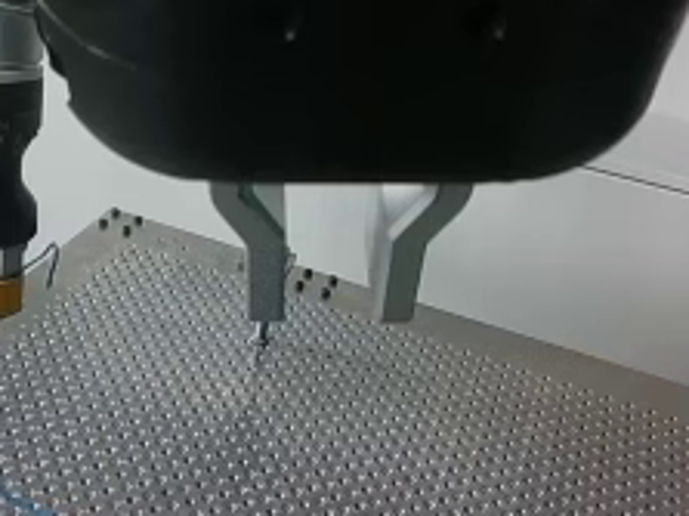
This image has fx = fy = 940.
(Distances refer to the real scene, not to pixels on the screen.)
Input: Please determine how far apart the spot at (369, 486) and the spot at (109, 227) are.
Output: 456mm
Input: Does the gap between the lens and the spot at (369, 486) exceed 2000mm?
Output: no
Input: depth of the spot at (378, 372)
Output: 904mm
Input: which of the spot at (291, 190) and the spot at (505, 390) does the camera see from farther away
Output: the spot at (291, 190)
